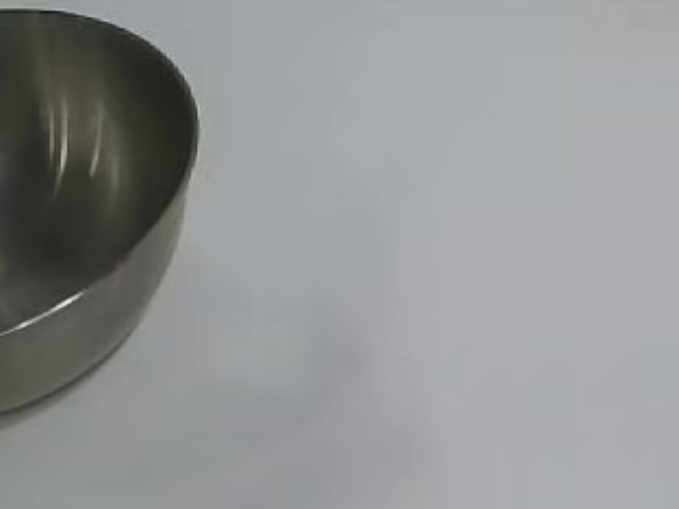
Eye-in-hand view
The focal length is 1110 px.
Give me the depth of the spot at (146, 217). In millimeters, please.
510
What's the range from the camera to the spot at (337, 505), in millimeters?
435
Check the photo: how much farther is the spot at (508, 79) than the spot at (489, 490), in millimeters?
199
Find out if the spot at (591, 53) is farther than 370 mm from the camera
yes
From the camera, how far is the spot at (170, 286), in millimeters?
519
